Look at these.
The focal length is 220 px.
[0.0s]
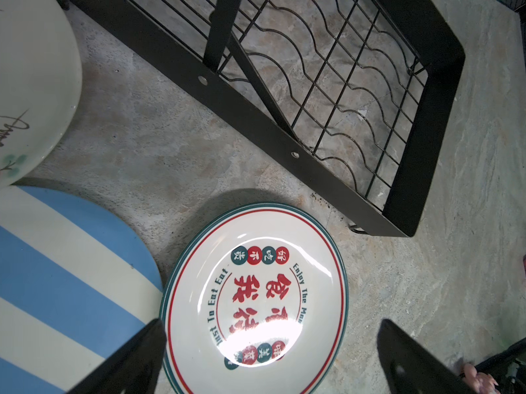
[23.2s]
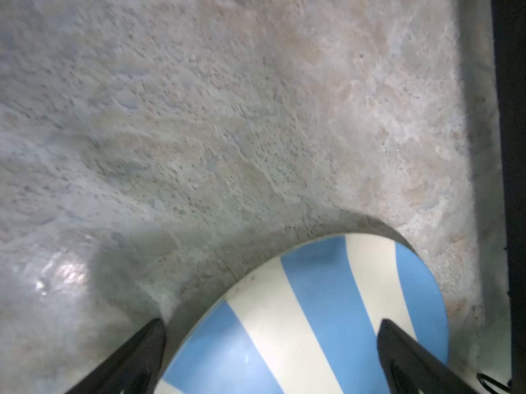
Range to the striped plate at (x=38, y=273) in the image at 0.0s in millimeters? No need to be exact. 177mm
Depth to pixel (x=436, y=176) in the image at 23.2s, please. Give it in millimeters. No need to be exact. 145mm
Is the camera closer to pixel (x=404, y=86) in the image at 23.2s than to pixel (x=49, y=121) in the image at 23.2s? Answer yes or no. No
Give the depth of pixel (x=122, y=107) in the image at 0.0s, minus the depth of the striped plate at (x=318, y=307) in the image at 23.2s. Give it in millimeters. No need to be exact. 96mm
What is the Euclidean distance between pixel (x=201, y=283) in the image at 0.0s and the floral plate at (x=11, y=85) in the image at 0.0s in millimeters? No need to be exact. 210mm
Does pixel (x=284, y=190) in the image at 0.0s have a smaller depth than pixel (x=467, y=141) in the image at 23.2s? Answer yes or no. No
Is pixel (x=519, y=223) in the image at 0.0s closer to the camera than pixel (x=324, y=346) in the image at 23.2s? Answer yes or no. No
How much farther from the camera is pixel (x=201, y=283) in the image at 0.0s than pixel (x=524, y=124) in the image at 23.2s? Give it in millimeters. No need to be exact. 103mm
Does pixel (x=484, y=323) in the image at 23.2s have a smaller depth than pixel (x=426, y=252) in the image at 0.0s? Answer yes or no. Yes
